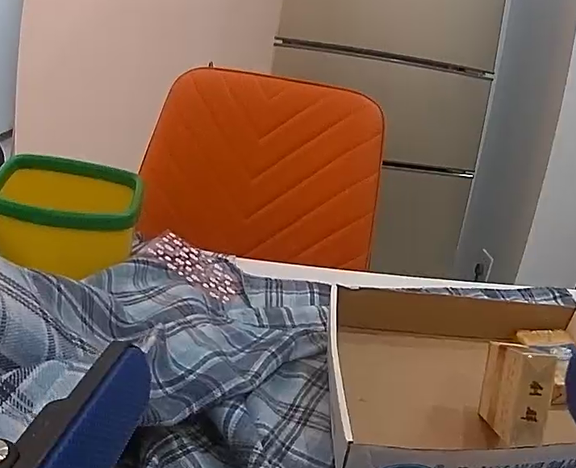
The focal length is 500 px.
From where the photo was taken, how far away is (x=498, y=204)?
1.503m

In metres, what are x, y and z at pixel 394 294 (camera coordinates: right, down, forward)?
(0.089, 0.052, 0.413)

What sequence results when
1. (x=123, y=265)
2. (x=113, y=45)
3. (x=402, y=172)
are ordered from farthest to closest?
(x=113, y=45) > (x=402, y=172) > (x=123, y=265)

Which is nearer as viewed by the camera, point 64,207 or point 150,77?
point 64,207

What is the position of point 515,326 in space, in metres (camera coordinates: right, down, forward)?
(0.206, 0.088, 0.417)

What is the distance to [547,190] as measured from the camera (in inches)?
48.85

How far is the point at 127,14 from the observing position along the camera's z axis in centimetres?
146.4

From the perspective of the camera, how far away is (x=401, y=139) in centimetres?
111.3

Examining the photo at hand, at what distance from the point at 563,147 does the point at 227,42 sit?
1075mm

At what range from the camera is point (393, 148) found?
1.122 m

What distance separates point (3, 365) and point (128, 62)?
61.87 inches

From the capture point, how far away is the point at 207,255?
488 millimetres

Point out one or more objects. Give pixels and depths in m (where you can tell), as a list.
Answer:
- orange chair (268,173): 0.708 m
- yellow tub (66,222): 0.361 m
- shallow cardboard box (348,415)

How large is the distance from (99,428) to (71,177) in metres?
0.398

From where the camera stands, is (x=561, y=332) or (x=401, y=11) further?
(x=401, y=11)

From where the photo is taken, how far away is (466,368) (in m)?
0.380

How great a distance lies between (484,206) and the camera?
1.603 meters

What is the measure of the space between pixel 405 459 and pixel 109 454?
199mm
